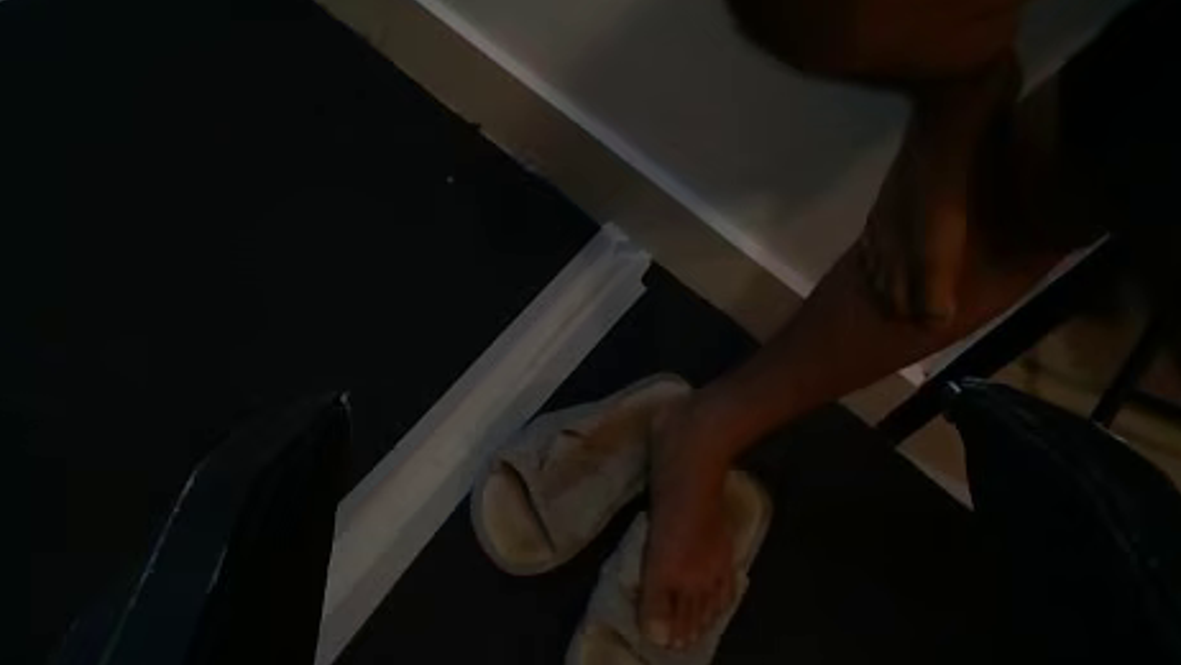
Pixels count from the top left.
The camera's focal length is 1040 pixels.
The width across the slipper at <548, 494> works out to 0.110 m.
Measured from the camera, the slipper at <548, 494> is 0.921 m away.
